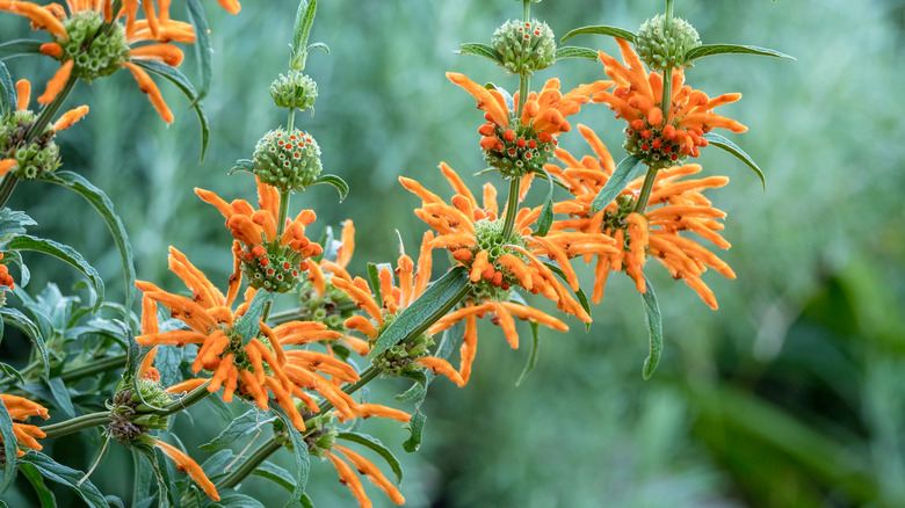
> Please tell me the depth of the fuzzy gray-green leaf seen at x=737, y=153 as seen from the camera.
59.3 centimeters
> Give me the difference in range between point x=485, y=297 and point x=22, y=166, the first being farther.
9.3 centimeters
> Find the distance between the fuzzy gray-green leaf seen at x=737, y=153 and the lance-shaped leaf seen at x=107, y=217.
28.2 centimeters
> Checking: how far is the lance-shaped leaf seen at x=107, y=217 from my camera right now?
53.5 centimeters
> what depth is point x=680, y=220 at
64.0 centimeters
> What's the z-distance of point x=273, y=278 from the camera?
56.5 centimeters
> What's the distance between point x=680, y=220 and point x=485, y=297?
10.5 centimeters
